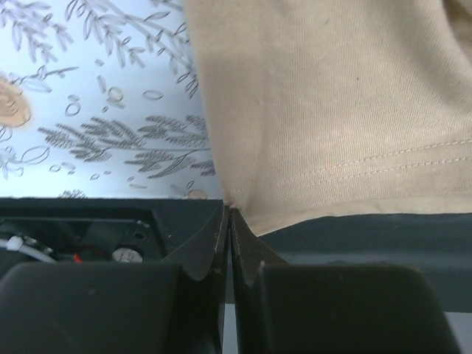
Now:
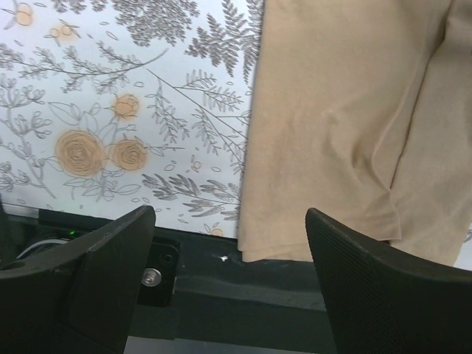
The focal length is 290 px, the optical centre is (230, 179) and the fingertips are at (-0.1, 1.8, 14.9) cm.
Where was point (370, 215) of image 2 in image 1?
out of view
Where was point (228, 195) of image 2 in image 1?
[193, 137]
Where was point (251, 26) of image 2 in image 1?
out of view
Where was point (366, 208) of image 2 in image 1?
out of view
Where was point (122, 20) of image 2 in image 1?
out of view
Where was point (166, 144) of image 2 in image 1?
[41, 66]
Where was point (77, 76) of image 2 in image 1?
out of view
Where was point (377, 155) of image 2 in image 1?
out of view
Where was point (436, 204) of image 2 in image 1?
out of view
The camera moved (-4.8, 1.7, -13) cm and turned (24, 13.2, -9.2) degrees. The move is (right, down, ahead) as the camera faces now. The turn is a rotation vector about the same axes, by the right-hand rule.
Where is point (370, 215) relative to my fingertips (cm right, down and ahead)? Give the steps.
In image 1: out of view, so can't triangulate
Estimated depth ≈ 25.5 cm
Right of the camera = (x − centre x) × depth ÷ focal length = (370 − 230) × 25.5 ÷ 290 = 12.3 cm
Down from the camera = (y − centre y) × depth ÷ focal length = (215 − 179) × 25.5 ÷ 290 = 3.2 cm
Offset = (right, down, depth) − fingertips = (12.3, 3.2, 25.5) − (-0.1, 1.8, 14.9) = (12.4, 1.4, 10.6) cm
Between the fingers? no
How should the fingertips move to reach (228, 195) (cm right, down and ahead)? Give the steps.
In image 1: (193, 137)
Lens distortion: small
With the camera's turn undone = (193, 137) rotated by (-24, -13.2, 9.2) degrees = (117, 250)
Disparity in x = 117 − 228 = -111 px
Pixels from centre = 117 − 230 = -113 px
Depth = (focal length × move right − pixels from centre × move ahead) ÷ disparity = (290 × (-4.8) − (-113) × (-13)) ÷ (-111) = (-1392 − 1469) ÷ (-111) = -2861 ÷ (-111) = 25.8 cm
Right of the camera = (x − centre x) × depth ÷ focal length = (228 − 230) × 25.8 ÷ 290 = -0.2 cm
Down from the camera = (y − centre y) × depth ÷ focal length = (195 − 179) × 25.8 ÷ 290 = 1.4 cm
Offset = (right, down, depth) − fingertips = (-0.2, 1.4, 25.8) − (-0.1, 1.8, 14.9) = (-0.1, -0.4, 10.9) cm
Between the fingers? no
